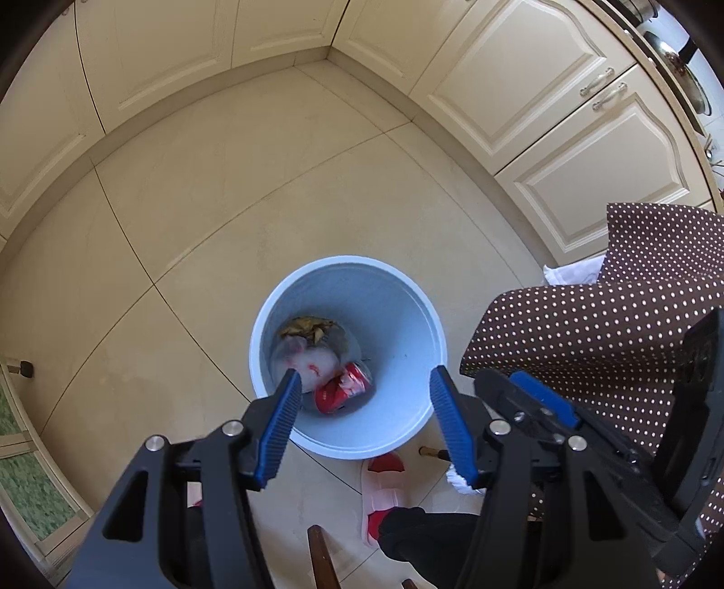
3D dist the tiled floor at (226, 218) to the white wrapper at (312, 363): 15 inches
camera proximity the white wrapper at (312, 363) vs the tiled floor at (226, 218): The white wrapper
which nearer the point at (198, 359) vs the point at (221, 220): The point at (198, 359)
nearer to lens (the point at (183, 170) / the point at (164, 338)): The point at (164, 338)
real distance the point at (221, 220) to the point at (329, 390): 17 inches
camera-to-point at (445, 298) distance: 27 inches
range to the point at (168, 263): 19 inches
